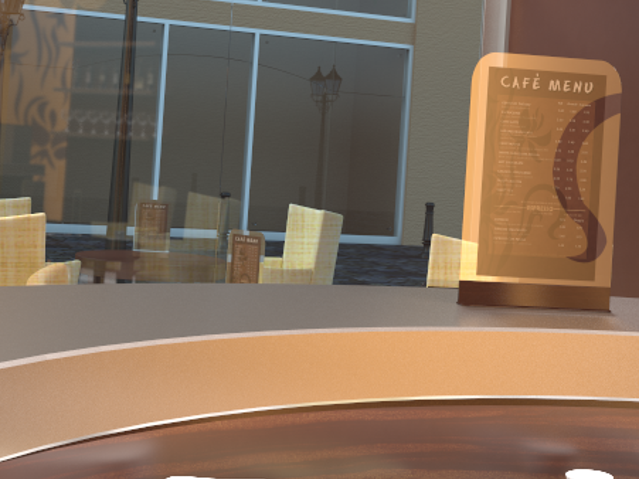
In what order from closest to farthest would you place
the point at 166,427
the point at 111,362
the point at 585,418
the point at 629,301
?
the point at 111,362 < the point at 166,427 < the point at 585,418 < the point at 629,301

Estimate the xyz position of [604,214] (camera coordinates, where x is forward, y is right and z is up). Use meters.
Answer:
(2.08, 0.47, 0.04)

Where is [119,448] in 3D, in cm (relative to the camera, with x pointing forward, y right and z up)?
(169, -26, -27)

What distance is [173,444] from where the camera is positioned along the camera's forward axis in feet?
5.74

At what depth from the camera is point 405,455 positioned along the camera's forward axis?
76.9 inches

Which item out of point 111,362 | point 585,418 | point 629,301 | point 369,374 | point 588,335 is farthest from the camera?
point 629,301

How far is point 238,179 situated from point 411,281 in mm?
1202

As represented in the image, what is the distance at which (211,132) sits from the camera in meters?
6.72

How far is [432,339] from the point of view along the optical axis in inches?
68.9

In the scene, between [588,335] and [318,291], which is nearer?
[588,335]

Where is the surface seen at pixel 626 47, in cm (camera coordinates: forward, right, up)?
(617, 153, 95)

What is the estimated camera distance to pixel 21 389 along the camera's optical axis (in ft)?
4.27

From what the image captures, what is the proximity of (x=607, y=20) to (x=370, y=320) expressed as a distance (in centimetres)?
493

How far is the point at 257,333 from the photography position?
160 centimetres

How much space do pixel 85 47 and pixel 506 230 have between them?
473 cm

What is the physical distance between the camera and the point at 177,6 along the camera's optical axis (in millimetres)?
6594

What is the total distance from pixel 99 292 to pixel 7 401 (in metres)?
0.63

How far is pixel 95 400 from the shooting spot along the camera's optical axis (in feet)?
4.62

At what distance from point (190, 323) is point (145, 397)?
18 cm

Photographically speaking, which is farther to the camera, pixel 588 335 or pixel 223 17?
pixel 223 17

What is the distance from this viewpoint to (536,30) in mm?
6973

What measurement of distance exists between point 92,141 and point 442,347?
4.96 metres
